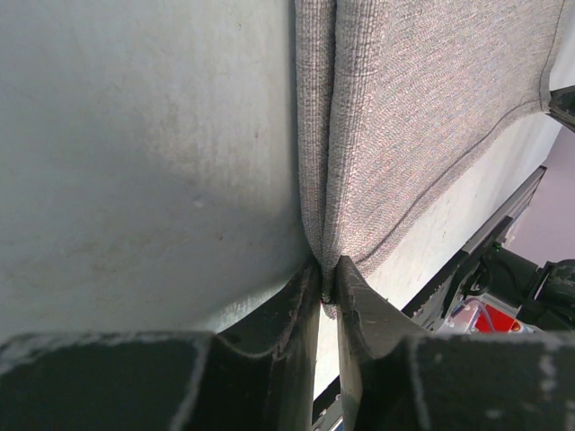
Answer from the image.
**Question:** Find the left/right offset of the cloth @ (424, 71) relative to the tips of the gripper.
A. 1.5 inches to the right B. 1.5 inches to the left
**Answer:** A

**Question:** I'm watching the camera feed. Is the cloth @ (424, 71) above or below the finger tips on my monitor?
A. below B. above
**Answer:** B

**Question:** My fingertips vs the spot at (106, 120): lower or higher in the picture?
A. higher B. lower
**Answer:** B

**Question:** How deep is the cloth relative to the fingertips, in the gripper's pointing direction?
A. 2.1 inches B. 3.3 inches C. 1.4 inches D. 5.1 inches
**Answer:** A

